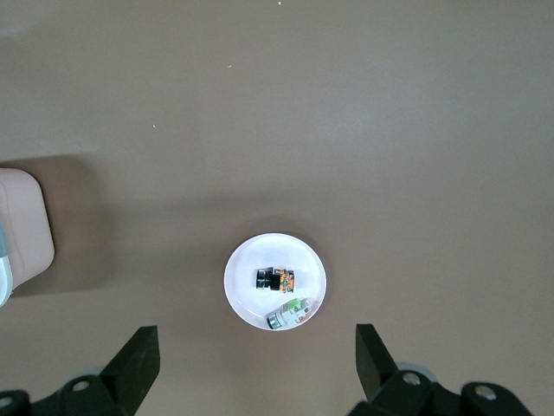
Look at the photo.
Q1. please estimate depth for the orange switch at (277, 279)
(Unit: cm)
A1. roughly 58.9 cm

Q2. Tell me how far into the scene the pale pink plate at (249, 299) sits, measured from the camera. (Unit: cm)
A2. roughly 62.2 cm

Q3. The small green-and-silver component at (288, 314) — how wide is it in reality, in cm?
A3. roughly 4.2 cm

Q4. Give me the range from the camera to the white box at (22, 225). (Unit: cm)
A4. roughly 54.3 cm

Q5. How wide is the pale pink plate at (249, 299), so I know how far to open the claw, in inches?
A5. roughly 7.2 in

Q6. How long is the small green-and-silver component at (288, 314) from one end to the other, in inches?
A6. roughly 3.4 in

